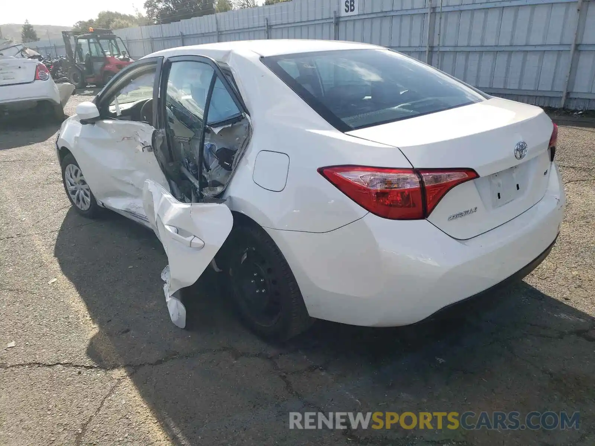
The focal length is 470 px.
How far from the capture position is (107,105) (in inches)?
170

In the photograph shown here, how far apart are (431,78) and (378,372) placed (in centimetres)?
188

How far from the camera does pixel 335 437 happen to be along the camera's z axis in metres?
2.17

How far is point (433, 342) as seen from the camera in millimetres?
2779

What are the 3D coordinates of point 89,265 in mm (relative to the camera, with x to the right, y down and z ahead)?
(-1751, 356, 4004)

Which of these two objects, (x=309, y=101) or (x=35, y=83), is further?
(x=35, y=83)

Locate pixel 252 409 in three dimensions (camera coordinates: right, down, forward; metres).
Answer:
(-0.22, 0.93, 2.35)

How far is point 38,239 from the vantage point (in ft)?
15.0

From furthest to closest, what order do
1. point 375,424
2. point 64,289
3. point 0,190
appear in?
1. point 0,190
2. point 64,289
3. point 375,424

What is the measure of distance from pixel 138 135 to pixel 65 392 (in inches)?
77.3

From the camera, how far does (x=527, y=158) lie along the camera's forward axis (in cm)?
240

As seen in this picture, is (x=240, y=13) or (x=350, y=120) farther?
(x=240, y=13)

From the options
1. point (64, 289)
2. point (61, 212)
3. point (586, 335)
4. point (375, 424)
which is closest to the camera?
point (375, 424)

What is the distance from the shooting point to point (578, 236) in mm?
3912

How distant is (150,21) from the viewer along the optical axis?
190 feet

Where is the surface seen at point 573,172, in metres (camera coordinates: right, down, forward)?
(3.17, -0.58, 5.45)

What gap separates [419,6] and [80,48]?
14139mm

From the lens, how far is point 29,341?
3002mm

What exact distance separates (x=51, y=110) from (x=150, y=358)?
9937 mm

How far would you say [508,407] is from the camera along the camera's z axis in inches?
89.4

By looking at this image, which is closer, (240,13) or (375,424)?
(375,424)

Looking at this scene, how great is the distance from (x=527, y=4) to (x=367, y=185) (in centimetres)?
910

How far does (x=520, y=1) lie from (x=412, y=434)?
9627mm
